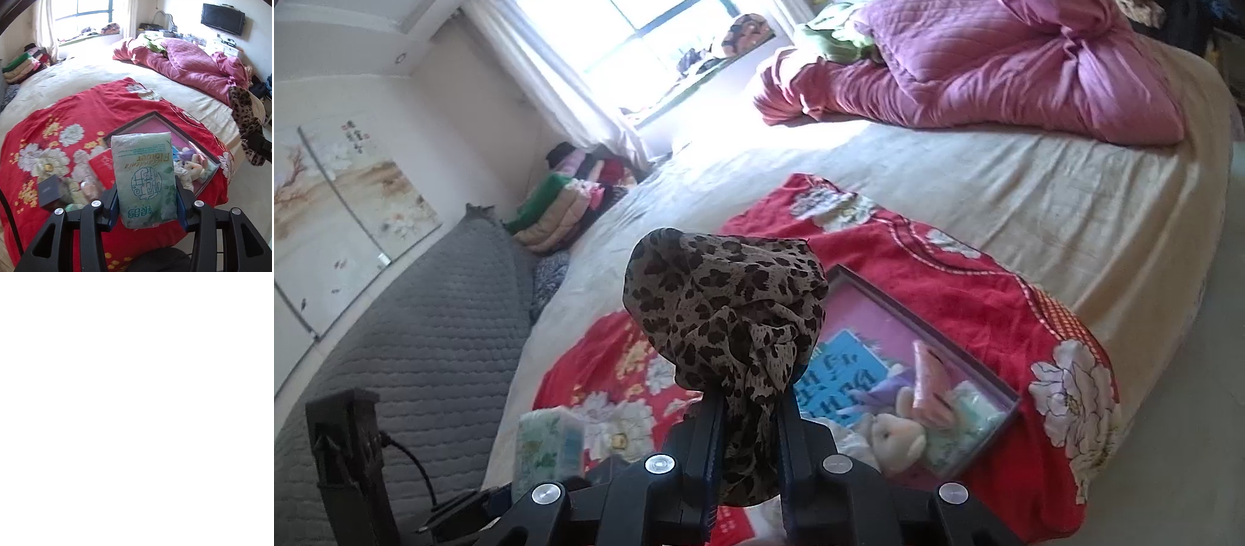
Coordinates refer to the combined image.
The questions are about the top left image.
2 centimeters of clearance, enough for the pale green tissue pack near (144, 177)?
no
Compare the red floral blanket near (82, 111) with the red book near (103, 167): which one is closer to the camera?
the red book
